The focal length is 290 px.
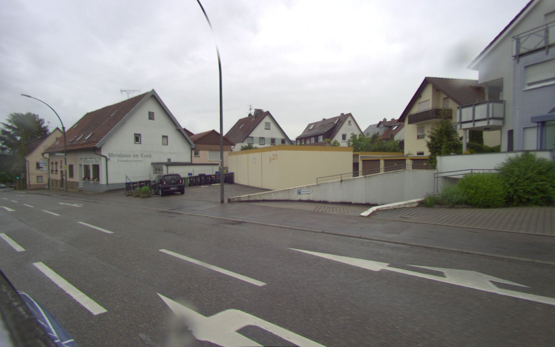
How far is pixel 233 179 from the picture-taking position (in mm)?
27861

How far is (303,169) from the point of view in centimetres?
1937

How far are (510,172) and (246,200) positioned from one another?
10.9 m

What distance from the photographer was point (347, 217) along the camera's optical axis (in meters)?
9.03

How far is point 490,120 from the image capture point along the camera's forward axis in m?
16.0

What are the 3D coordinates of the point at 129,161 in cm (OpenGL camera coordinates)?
(-1488, 111, -2975)

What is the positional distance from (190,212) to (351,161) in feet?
42.8

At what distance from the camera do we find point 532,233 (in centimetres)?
634

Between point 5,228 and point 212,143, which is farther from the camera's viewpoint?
point 212,143

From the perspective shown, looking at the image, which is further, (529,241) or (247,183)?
(247,183)

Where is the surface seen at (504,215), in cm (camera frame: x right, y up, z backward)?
(677, -121, -844)

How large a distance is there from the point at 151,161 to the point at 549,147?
31.6m

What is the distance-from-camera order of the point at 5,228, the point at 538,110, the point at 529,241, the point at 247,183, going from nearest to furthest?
the point at 529,241 < the point at 5,228 < the point at 538,110 < the point at 247,183

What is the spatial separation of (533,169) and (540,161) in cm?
82

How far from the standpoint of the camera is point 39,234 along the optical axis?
7938 millimetres

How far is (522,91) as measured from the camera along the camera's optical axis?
45.8 feet

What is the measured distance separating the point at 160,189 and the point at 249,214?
36.6ft

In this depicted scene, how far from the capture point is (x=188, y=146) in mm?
35070

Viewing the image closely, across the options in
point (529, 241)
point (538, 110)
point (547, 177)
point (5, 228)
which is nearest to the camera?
point (529, 241)

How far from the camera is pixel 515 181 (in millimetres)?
10874

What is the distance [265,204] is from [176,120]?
23782 millimetres

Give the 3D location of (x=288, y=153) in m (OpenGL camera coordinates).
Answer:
(1.04, 1.22, -18.90)

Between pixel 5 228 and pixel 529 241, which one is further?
pixel 5 228
